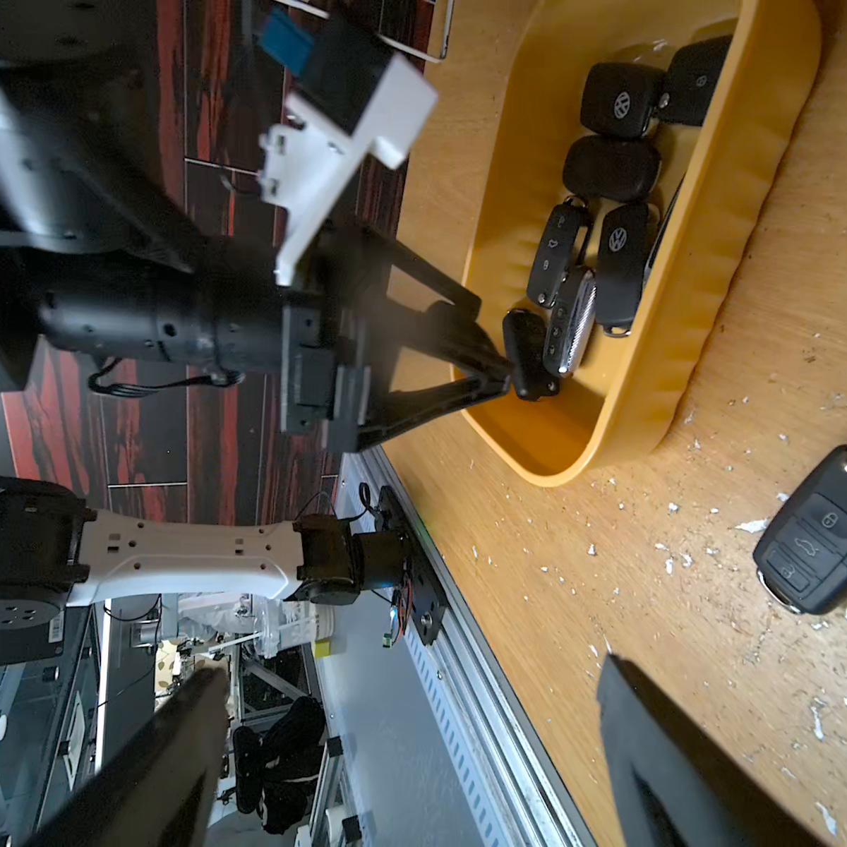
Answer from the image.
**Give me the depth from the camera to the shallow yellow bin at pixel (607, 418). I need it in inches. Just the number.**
8.5

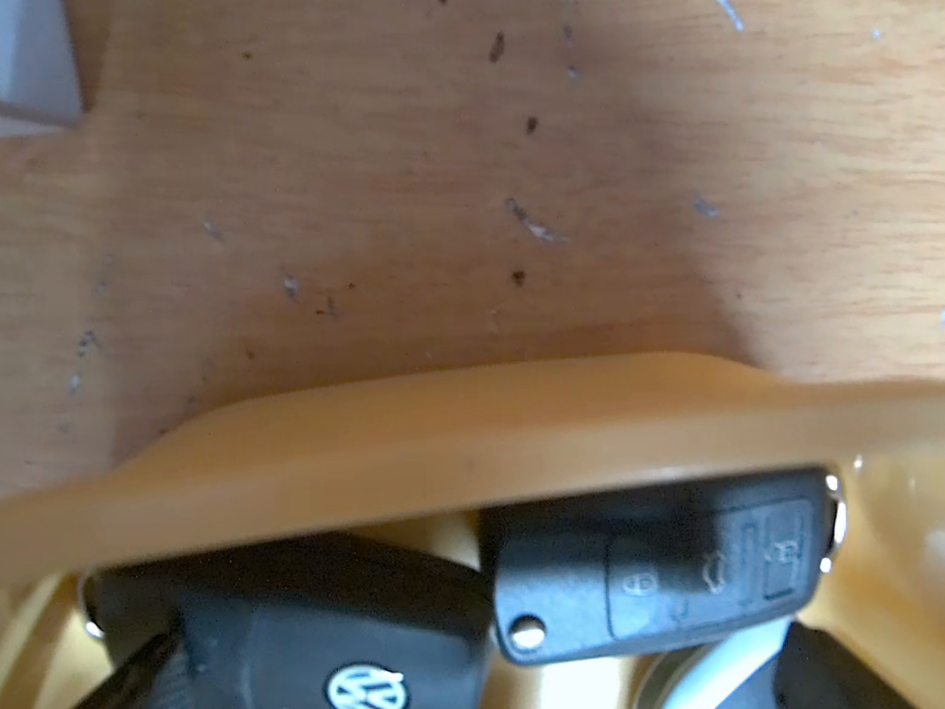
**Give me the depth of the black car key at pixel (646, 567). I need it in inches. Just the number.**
4.0

